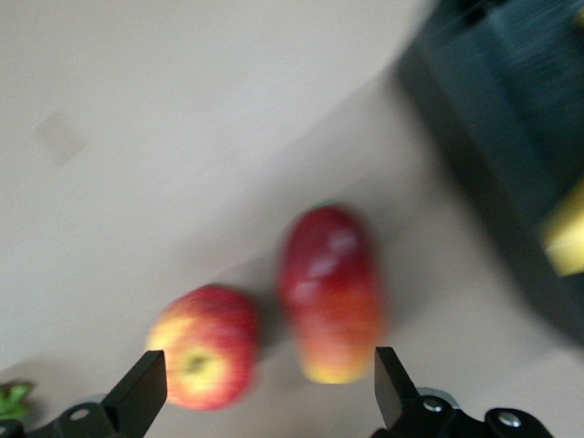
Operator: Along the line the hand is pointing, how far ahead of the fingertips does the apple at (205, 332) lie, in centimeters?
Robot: 5.3 cm ahead.
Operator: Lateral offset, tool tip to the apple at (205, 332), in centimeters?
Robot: Something like 4.5 cm to the left.
